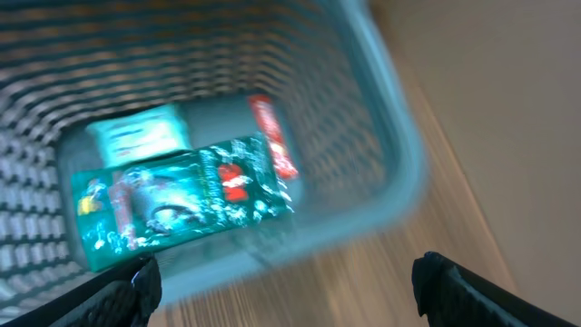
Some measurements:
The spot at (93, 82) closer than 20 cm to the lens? no
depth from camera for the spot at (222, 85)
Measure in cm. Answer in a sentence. The distance between the camera and the spot at (222, 85) comes out to 48.3 cm.
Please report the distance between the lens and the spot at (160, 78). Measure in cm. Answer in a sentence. Measured from the camera, the spot at (160, 78) is 41.5 cm away.
